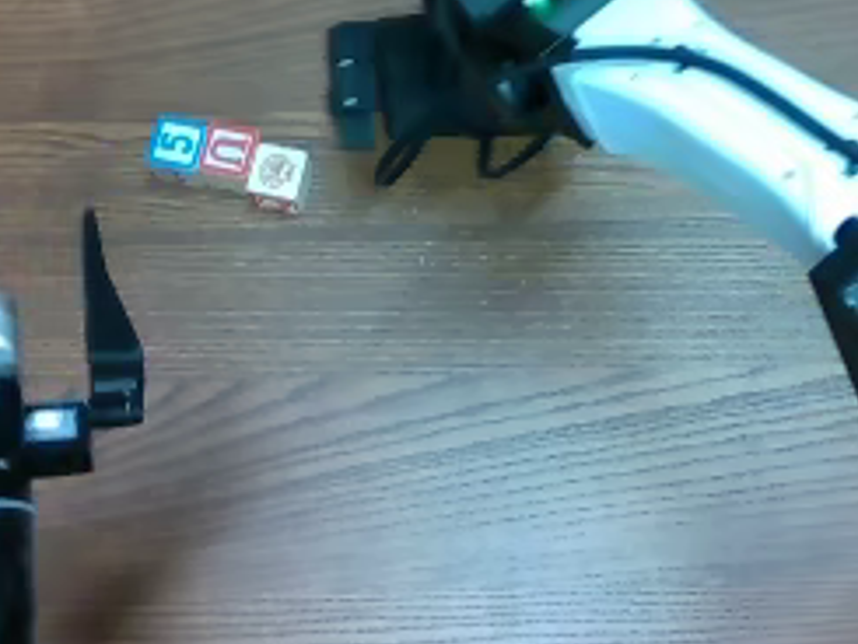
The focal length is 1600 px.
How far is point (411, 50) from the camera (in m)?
0.83
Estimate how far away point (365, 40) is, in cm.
84.7
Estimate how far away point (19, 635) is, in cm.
58.7
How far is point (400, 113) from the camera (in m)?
0.83
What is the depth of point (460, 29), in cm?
79.3
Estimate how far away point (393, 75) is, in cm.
82.9
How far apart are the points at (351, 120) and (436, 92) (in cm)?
5.2
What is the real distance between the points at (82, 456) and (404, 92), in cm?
27.6
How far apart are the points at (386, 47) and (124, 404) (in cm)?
26.0
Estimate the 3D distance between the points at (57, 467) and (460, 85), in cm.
27.0
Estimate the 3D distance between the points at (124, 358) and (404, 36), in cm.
27.4
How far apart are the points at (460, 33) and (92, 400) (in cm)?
26.6
